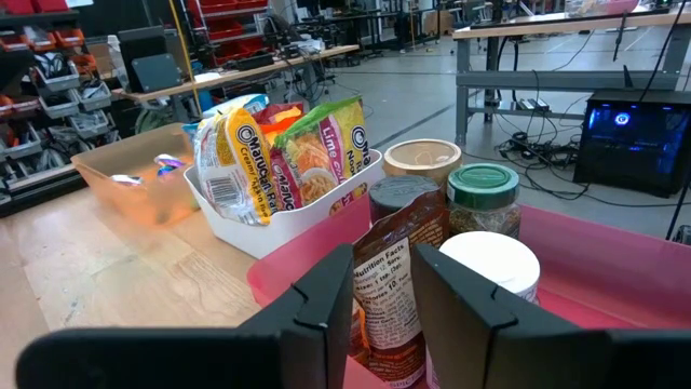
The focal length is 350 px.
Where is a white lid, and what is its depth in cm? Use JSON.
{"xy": [492, 254], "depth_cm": 15.5}
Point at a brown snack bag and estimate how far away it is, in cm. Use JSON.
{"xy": [418, 225], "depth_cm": 18.7}
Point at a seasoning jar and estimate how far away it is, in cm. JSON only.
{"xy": [483, 183], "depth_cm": 22.4}
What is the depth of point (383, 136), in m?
3.07
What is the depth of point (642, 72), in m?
1.82
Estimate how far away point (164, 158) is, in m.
0.63
